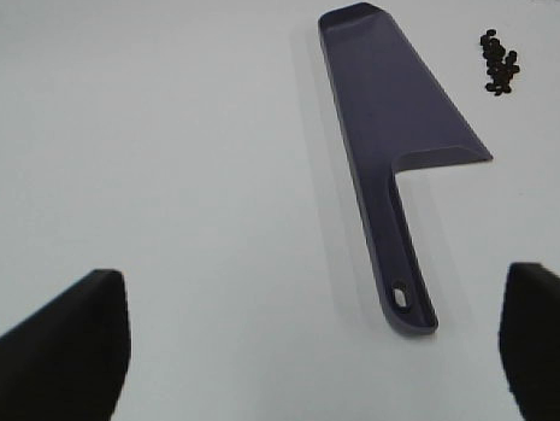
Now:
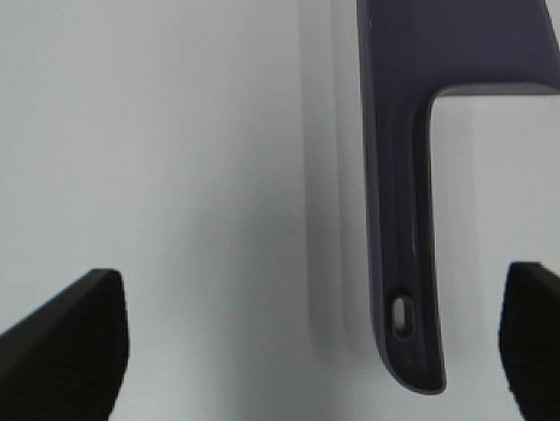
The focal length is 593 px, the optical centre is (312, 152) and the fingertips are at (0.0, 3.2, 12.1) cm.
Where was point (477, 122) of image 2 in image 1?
[433, 183]
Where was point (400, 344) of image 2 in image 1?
[403, 314]
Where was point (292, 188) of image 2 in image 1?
[311, 230]
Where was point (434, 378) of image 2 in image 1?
[429, 324]
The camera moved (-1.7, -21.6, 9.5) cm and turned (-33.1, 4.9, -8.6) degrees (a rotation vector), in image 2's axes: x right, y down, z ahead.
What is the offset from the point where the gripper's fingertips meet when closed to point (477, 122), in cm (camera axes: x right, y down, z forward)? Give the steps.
In image 1: (433, 183)
Lens distortion: small
With the camera's turn undone = (433, 183) rotated by (33.1, -4.9, 8.6) degrees = (415, -170)
Parallax in y = -170 - 122 = -292 px
Pixels from centre = -170 - 152 = -322 px
Depth = (focal length * move down - pixels from centre * move ahead) / parallax = (593 * (-21.6) - (-322) * 9.5) / (-292) = (-12808.8 - (-3059)) / (-292) = -9749.8 / (-292) = 33.4 cm
Right of the camera = (x - centre x) * depth / focal length = (477 - 312) * 33.4 / 593 = 9.3 cm
Down from the camera = (y - centre y) * depth / focal length = (122 - 152) * 33.4 / 593 = -1.7 cm
Offset = (right, down, depth) - fingertips = (9.3, -1.7, 33.4) - (0.0, 3.2, 12.1) = (9.3, -4.9, 21.3) cm
Between the fingers? no
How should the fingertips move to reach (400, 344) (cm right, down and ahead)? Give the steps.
In image 1: (403, 314)
Lens distortion: small
With the camera's turn undone = (403, 314) rotated by (33.1, -4.9, 8.6) degrees = (352, -29)
Parallax in y = -29 - 344 = -373 px
Pixels from centre = -29 - 152 = -181 px
Depth = (focal length * move down - pixels from centre * move ahead) / parallax = (593 * (-21.6) - (-181) * 9.5) / (-373) = (-12808.8 - (-1719.5)) / (-373) = -11089.3 / (-373) = 29.7 cm
Right of the camera = (x - centre x) * depth / focal length = (400 - 312) * 29.7 / 593 = 4.4 cm
Down from the camera = (y - centre y) * depth / focal length = (344 - 152) * 29.7 / 593 = 9.6 cm
Offset = (right, down, depth) - fingertips = (4.4, 9.6, 29.7) - (0.0, 3.2, 12.1) = (4.4, 6.4, 17.6) cm
Between the fingers? no
